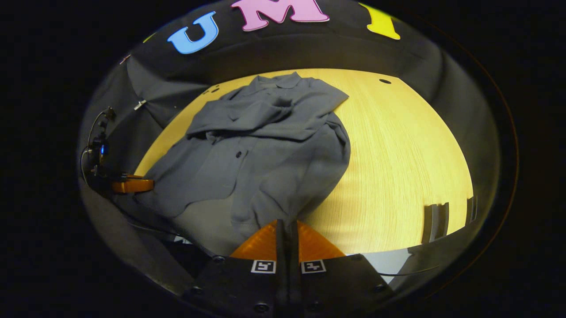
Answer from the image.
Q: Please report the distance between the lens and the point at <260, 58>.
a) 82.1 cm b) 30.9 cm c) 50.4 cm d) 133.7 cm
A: c
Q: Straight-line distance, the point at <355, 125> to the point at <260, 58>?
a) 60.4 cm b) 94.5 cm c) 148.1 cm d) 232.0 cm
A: a
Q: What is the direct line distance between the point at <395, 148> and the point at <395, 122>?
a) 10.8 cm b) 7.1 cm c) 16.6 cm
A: a
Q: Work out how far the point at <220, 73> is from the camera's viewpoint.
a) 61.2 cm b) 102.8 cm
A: a
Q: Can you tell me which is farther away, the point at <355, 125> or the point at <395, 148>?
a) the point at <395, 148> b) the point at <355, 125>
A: b
